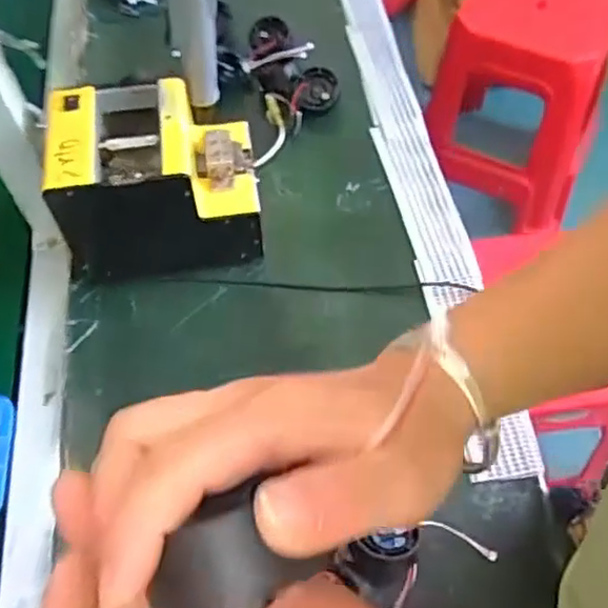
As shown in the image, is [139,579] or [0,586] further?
[0,586]

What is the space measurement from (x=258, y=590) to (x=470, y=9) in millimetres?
1317

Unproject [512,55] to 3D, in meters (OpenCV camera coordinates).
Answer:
(0.389, -0.464, 1.219)

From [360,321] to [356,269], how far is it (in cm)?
5.3

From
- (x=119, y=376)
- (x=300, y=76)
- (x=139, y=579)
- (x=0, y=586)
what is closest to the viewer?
(x=139, y=579)

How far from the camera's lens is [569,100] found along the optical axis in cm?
131.3

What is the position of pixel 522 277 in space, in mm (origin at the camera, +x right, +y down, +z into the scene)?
(98, -12, 300)

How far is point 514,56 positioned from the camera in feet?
4.021

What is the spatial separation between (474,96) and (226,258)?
4.194 feet

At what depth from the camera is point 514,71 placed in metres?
1.263

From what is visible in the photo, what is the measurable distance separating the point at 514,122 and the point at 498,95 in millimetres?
93

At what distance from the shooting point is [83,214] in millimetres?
654

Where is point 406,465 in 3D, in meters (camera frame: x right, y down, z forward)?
(0.029, 0.045, 0.190)

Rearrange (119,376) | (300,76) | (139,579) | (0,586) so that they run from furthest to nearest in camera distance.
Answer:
1. (300,76)
2. (119,376)
3. (0,586)
4. (139,579)

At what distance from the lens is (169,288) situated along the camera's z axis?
0.682 meters

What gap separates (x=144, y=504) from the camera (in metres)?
0.173

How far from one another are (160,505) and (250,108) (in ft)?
2.234

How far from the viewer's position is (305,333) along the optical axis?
67.6cm

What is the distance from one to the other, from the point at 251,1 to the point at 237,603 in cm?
104.3

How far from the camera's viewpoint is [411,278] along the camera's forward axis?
0.667 metres

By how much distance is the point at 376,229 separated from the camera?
2.285 ft

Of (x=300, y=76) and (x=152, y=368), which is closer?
(x=152, y=368)
